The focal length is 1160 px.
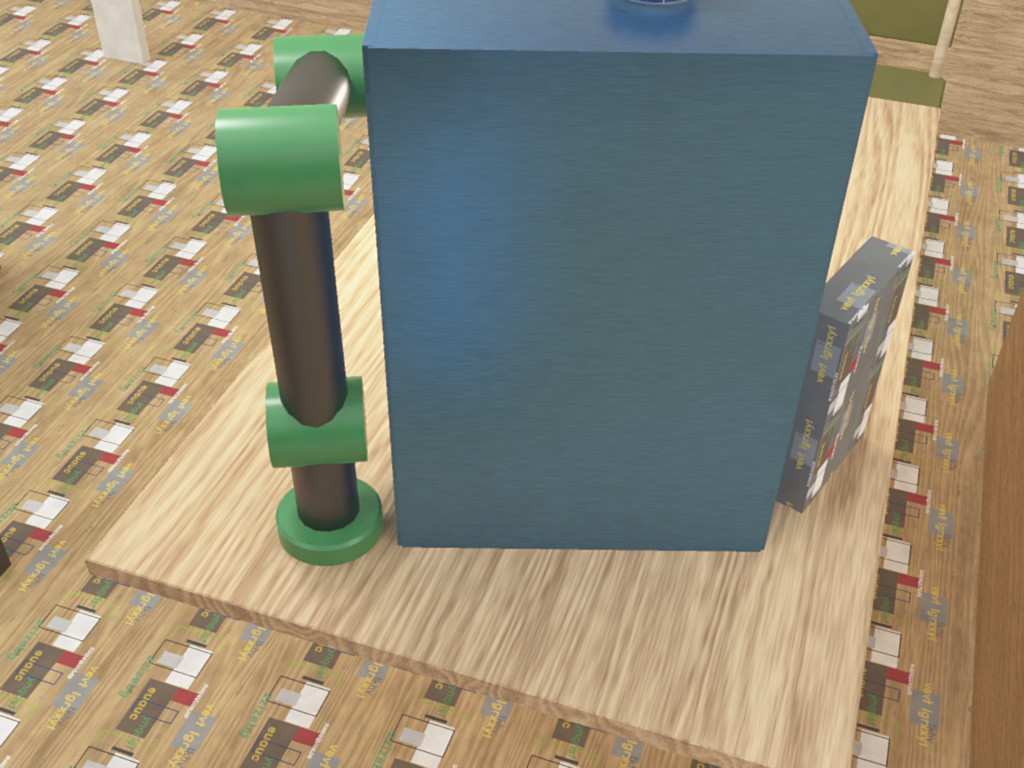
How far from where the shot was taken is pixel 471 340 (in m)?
1.206

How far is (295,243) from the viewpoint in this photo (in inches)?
43.15

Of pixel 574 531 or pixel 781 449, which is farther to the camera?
pixel 574 531

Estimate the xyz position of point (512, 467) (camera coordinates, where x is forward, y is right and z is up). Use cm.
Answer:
(132.4, 0.1, -9.6)

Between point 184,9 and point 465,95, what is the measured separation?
12.054ft

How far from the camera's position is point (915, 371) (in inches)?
107.87

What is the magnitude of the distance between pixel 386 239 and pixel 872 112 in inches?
59.57

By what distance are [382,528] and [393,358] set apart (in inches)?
11.46

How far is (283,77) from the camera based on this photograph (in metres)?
1.337

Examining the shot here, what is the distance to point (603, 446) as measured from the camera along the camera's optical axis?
130.3 cm

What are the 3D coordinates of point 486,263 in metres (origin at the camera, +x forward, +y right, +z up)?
(1.144, -0.025, 0.119)

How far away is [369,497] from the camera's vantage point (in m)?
1.428

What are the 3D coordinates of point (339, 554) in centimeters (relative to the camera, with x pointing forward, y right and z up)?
(137.3, -20.5, -20.2)

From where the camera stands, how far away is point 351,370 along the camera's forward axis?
5.482ft

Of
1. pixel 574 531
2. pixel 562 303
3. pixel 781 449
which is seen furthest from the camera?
pixel 574 531

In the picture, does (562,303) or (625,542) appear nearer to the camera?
(562,303)

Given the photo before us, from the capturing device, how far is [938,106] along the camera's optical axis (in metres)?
2.786

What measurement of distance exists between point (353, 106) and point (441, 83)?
1.226 ft

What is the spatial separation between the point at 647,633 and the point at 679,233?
0.473m

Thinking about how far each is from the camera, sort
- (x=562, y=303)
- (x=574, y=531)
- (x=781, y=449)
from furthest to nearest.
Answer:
(x=574, y=531), (x=781, y=449), (x=562, y=303)

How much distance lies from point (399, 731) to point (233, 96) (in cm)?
247.3

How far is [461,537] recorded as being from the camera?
1400 mm

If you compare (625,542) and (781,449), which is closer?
(781,449)
